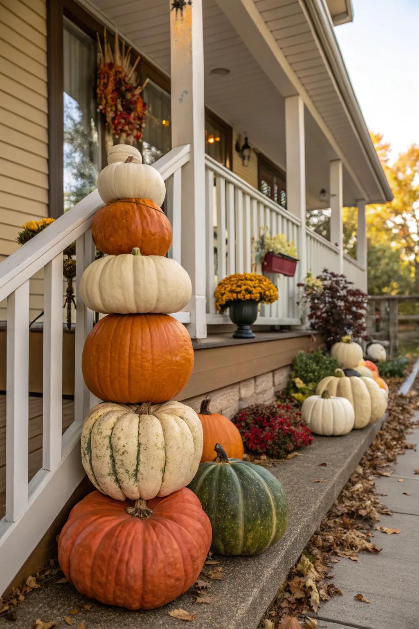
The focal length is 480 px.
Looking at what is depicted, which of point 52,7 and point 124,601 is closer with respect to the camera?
point 124,601

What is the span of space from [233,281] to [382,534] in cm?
199

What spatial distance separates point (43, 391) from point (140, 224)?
75cm

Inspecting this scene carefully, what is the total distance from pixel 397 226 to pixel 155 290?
21.1m

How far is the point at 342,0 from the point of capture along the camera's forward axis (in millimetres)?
6832

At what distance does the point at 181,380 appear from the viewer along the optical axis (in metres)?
2.04

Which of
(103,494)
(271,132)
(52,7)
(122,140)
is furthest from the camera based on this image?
(271,132)

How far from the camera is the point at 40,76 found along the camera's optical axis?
152 inches

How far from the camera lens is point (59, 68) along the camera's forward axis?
3.99m

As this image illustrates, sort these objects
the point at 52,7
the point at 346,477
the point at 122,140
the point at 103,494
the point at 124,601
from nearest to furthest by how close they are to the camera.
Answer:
the point at 124,601 < the point at 103,494 < the point at 346,477 < the point at 52,7 < the point at 122,140

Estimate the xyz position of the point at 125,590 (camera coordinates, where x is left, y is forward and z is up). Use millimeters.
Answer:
(260, 1504, -857)

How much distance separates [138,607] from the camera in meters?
1.54

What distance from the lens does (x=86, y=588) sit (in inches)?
61.1

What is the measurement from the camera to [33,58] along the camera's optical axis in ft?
12.4

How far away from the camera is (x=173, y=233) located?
9.39 ft

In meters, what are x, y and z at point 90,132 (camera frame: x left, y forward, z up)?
(1.10, 4.47, 1.68)

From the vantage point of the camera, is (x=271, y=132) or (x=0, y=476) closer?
(x=0, y=476)

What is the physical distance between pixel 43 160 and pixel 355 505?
340 cm

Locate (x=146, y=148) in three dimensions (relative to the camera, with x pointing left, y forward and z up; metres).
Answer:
(0.70, 5.34, 1.84)

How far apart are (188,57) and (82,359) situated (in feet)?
6.70

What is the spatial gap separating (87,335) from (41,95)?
107 inches

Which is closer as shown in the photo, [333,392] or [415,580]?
[415,580]

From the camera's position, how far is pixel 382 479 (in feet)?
11.3
